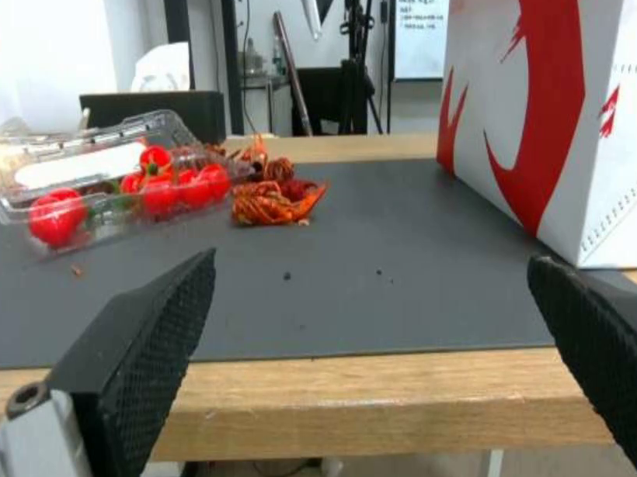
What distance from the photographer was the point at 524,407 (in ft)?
0.47

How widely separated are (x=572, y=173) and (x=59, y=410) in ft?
0.88

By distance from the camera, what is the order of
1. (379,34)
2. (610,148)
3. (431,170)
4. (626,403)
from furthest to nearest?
(379,34) > (431,170) > (610,148) > (626,403)

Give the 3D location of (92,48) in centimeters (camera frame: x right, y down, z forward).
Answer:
(-43.1, -27.4, 73.8)

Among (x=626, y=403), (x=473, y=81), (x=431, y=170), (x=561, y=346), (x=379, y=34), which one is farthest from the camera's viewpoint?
(x=379, y=34)

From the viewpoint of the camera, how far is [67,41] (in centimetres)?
73.1

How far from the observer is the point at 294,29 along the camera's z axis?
2.81 m

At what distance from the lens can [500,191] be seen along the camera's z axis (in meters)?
0.32

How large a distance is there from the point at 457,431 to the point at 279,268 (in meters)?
0.15

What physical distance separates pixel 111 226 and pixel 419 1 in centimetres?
252.6

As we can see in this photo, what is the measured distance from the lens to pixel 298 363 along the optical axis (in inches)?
7.00

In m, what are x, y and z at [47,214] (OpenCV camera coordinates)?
(-0.201, -0.013, 0.287)

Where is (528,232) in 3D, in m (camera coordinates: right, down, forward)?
(0.165, -0.004, 0.284)

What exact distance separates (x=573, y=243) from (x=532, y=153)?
6.2 cm

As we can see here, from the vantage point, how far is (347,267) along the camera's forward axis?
260 mm

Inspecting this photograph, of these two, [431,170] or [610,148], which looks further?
[431,170]

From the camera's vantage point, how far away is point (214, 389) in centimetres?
16.8

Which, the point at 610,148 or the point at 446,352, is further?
the point at 610,148

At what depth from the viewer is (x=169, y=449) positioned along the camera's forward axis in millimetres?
164

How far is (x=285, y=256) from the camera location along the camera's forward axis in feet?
0.93

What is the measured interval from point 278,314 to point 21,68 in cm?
81.6

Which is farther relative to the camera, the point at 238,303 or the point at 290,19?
the point at 290,19

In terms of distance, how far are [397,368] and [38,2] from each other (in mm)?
854
